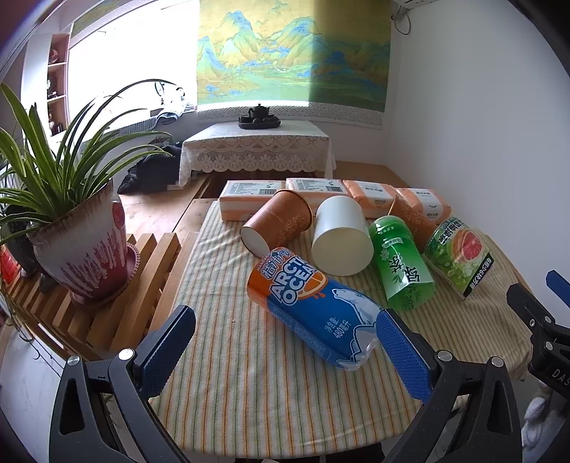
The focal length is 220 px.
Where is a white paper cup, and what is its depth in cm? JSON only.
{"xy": [341, 249], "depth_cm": 25.4}
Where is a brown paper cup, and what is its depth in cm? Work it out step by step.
Position in the image: (285, 216)
Edge pixels: (250, 251), (303, 198)
Apparent span = sqrt((303 - 250)^2 + (251 - 198)^2) = 75 px
Actual span ≈ 10.4 cm
Distance = focal length * actual span / apparent span = 220 * 10.4 / 75 = 30.5 cm
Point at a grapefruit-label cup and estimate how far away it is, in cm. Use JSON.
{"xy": [458, 254], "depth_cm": 22.4}
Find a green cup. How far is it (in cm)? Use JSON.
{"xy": [406, 279], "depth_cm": 20.2}
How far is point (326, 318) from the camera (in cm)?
16.2
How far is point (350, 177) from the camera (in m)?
1.398
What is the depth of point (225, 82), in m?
1.258
